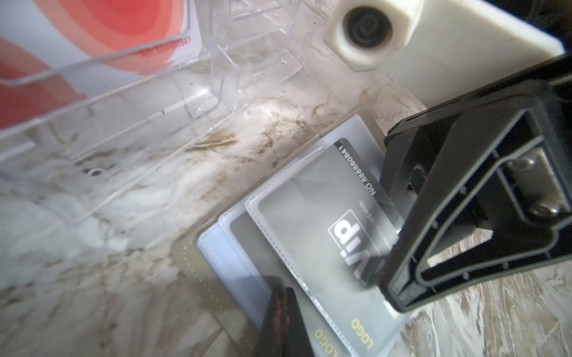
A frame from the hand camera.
Question: Give me the direct distance from the spot at pixel (103, 314) to the spot at pixel (133, 236). [inches] No need to be exact. Leave out the unit.
Answer: 1

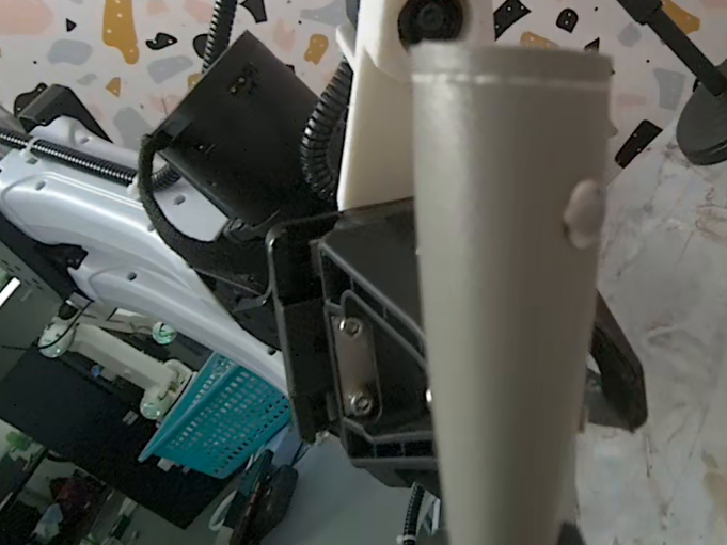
Question: Give me the direct distance from the spot at pixel (508, 480) to the spot at pixel (182, 458). [inches] No need to be exact. Leave out the unit.
Answer: 41

